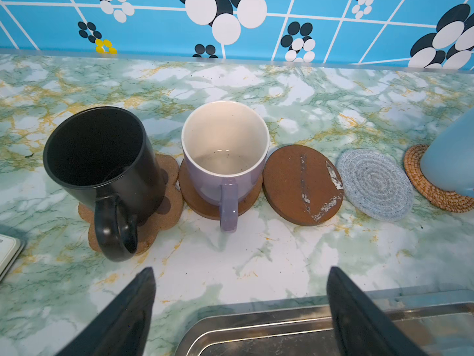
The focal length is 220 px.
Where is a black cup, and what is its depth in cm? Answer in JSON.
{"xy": [102, 160], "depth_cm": 24.5}
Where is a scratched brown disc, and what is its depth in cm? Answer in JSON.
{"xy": [303, 184], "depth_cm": 29.3}
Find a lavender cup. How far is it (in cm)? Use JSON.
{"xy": [225, 153], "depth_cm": 29.5}
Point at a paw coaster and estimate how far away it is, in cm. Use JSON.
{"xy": [174, 191], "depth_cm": 27.7}
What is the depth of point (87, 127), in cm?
21.2
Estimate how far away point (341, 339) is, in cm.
8.1
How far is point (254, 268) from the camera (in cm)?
24.5
